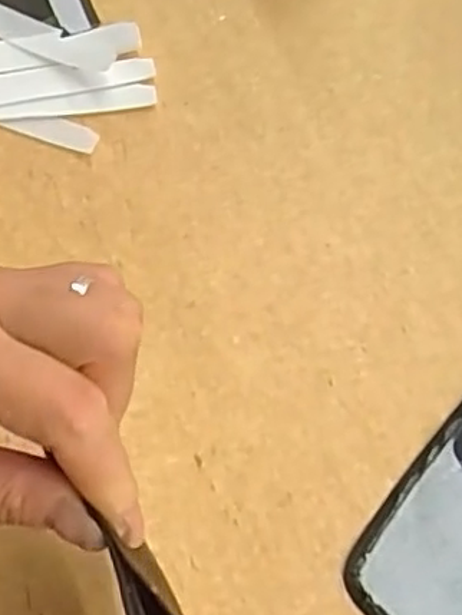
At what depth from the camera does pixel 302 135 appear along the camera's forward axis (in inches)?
20.93

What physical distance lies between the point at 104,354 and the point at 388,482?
310mm

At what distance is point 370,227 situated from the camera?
0.519m

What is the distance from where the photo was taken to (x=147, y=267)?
502 millimetres

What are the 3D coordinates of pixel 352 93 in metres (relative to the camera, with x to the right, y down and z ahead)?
(0.083, -0.146, 0.541)

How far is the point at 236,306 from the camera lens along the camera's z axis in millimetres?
496

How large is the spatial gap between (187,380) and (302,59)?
23.9 cm

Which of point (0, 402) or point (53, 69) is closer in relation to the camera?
point (0, 402)

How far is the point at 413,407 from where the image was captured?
48.3cm

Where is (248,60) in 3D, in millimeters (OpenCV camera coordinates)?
(13, -173, 549)

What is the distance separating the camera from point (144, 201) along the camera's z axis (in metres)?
0.515

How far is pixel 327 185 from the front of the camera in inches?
20.63

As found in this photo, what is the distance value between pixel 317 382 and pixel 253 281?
0.072m

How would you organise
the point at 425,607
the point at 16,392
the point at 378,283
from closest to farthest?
the point at 16,392 < the point at 425,607 < the point at 378,283

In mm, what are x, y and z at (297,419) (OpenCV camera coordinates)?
(38, 63, 480)

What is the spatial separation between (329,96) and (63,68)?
18.4cm

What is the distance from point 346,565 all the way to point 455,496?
7.1cm

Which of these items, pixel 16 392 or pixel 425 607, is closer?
pixel 16 392

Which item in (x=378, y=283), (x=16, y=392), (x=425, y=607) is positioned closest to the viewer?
(x=16, y=392)

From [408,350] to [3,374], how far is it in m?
0.344

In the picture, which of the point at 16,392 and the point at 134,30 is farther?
the point at 134,30

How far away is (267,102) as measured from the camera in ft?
1.765

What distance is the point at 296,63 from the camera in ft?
1.801
